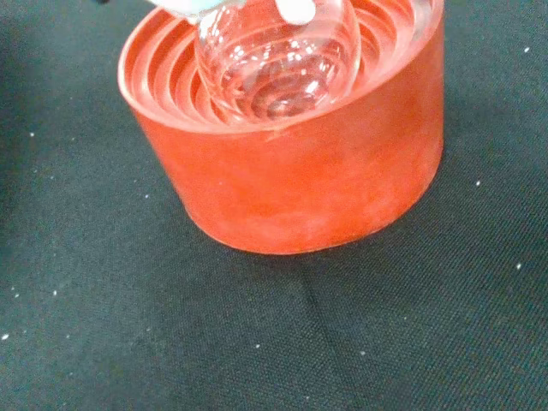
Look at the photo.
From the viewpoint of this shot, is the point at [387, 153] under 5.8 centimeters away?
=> No.
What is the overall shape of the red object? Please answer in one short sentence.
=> The red object is roughly cylindrical.
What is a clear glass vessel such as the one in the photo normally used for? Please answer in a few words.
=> Holding liquids
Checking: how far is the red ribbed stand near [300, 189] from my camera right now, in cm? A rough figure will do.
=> 14 centimeters.
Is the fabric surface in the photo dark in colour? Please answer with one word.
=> Yes
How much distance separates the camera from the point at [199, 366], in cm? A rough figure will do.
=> 14 centimeters.
